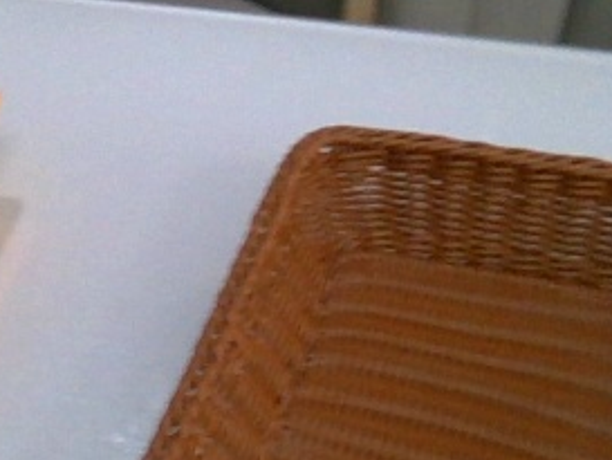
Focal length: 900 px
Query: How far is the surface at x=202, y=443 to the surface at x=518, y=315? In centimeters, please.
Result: 21.7 cm
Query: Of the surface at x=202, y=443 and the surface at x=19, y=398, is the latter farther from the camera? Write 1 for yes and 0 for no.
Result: 1
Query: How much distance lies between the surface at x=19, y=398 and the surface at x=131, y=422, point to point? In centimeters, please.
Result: 6.5 cm
